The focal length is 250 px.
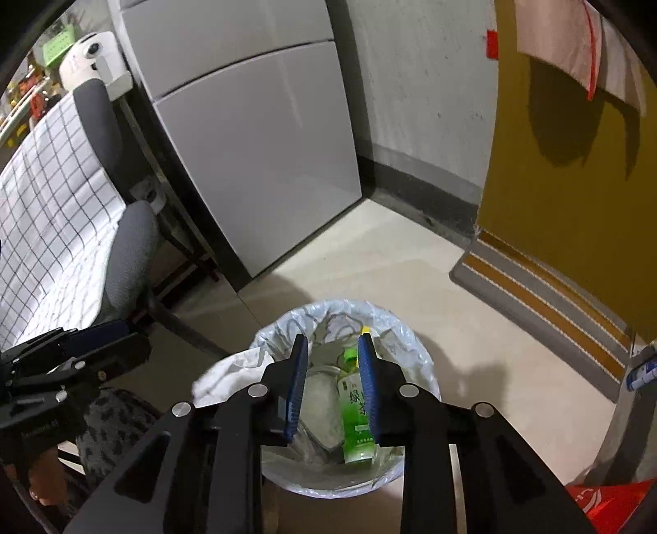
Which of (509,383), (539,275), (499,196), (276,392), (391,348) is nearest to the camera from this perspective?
(276,392)

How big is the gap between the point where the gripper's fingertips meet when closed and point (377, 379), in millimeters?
46

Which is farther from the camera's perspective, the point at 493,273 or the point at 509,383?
the point at 493,273

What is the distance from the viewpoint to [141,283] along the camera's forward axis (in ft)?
0.704

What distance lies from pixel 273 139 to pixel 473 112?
0.507m

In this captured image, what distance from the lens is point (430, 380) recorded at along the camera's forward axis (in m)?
0.268

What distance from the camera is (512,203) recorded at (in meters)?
0.495

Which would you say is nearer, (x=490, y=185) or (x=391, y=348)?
(x=391, y=348)

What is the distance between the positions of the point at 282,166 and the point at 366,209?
378 millimetres

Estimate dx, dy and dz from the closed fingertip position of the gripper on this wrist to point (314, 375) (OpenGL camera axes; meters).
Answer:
(-0.029, -0.124, -0.273)

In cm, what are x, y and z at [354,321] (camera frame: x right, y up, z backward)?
(3.4, -6.1, -36.4)

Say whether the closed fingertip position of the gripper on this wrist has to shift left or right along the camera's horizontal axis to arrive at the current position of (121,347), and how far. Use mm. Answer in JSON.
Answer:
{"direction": "left", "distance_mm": 115}

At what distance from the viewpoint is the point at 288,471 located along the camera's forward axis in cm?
25.0

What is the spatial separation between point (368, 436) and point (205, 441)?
11.96 inches

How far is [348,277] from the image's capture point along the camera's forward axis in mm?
729

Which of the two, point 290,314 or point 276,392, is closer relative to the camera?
point 276,392

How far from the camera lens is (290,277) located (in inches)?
30.17

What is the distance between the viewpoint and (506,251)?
643 mm

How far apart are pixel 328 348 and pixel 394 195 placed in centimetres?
68.6

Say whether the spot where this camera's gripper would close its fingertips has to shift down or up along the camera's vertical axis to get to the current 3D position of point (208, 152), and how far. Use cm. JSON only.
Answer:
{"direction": "up", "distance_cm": 31.7}

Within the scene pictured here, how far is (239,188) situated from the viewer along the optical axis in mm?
569

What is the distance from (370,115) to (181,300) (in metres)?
0.916

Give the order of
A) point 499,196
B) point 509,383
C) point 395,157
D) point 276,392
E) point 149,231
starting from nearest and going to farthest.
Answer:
point 276,392 → point 149,231 → point 509,383 → point 499,196 → point 395,157

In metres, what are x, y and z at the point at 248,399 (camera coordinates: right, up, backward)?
(-0.026, -0.038, -0.071)

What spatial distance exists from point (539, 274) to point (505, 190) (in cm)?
29.4

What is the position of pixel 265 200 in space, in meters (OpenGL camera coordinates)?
(-0.176, 0.212, -0.643)

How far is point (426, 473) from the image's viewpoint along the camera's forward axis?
44 millimetres
